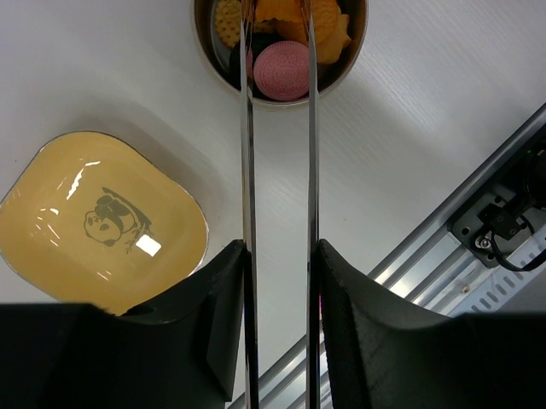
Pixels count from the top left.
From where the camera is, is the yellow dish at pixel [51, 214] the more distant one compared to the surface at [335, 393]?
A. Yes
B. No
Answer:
A
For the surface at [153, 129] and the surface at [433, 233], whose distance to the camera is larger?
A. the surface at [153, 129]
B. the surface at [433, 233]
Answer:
B
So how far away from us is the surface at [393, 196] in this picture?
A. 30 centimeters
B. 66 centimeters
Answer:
A
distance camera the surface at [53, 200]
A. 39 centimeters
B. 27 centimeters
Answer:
B
